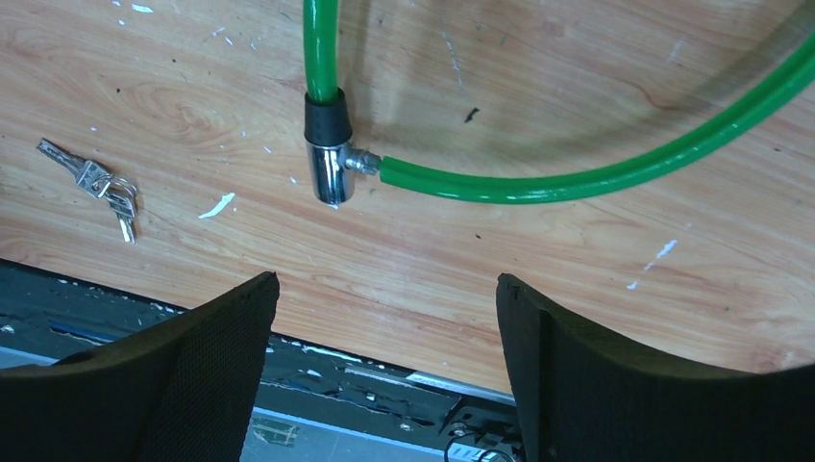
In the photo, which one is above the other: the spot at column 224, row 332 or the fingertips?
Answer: the fingertips
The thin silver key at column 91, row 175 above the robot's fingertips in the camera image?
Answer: yes
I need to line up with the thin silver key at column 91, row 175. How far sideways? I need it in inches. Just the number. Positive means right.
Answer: -6.8
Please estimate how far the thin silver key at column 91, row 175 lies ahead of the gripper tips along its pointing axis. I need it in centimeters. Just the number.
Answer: 9.2
